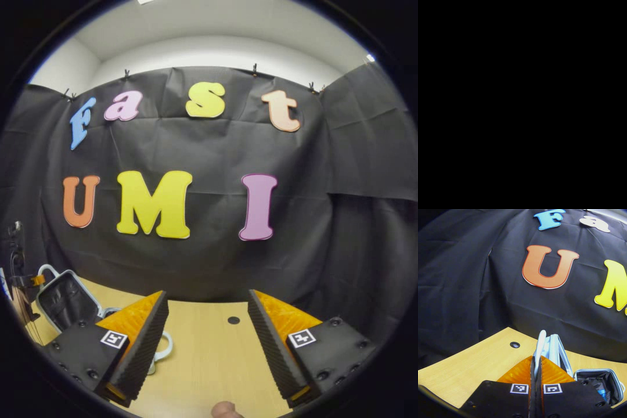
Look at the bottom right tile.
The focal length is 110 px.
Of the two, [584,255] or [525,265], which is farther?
[525,265]

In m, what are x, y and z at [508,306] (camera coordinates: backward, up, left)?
(-0.635, 0.047, 0.087)

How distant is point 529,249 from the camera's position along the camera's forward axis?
0.53m

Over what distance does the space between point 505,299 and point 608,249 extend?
0.73m

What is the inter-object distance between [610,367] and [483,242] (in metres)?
1.21

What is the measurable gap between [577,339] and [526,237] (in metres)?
0.80

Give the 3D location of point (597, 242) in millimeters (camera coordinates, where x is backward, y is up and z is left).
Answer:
(-326, 464, -398)

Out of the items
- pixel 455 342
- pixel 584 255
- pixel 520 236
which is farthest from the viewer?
pixel 455 342

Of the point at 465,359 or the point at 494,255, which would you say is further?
the point at 494,255

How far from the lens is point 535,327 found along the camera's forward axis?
580mm

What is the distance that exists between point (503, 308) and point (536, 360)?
0.57 m

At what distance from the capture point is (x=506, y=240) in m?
0.54

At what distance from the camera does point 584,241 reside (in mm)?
369

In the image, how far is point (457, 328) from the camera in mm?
636

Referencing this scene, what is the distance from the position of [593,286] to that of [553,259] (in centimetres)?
27.6

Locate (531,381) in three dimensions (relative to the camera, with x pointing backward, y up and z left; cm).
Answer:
(-7.4, -7.0, -0.5)

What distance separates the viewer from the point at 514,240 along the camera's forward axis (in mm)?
533

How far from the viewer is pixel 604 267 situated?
0.35m

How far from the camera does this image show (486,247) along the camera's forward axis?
1.818 feet

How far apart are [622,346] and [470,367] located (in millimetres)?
753

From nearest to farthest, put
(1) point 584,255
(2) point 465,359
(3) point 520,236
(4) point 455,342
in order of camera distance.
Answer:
(2) point 465,359 < (1) point 584,255 < (3) point 520,236 < (4) point 455,342

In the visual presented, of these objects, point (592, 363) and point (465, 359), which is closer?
point (465, 359)

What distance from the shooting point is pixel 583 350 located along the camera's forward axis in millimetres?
473
